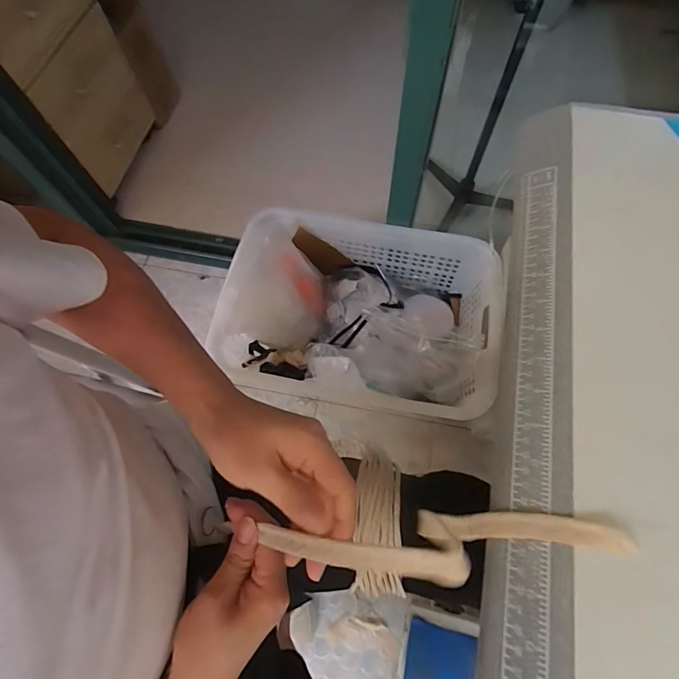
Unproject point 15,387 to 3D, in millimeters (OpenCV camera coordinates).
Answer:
(-173, 25, 225)

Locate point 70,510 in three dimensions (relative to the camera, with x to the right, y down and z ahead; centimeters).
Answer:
(-15.3, 9.6, 24.4)

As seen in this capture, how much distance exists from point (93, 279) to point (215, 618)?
25.7 cm

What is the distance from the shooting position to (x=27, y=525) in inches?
8.49

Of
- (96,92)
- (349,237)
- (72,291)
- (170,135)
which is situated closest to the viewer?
(72,291)

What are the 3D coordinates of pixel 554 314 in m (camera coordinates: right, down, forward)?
(0.169, -0.020, 0.302)

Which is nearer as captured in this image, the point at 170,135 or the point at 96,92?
the point at 96,92

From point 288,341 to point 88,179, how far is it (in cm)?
77.6

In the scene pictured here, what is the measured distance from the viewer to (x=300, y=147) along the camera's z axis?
154.5 cm

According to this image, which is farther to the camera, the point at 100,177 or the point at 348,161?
the point at 348,161

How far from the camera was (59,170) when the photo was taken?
3.496ft

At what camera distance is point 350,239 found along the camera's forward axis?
0.955m

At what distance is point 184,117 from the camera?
4.714 feet

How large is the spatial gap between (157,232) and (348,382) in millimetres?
863

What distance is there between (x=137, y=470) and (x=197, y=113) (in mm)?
1471

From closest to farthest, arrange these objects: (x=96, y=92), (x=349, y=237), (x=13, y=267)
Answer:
(x=13, y=267)
(x=349, y=237)
(x=96, y=92)

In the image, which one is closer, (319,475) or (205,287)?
(319,475)

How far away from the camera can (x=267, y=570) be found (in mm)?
325

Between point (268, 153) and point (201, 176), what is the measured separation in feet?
0.948

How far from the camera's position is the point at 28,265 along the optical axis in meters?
0.243

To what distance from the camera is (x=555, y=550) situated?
0.807ft

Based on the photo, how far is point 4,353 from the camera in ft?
0.734

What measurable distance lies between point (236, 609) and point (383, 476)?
18.3cm
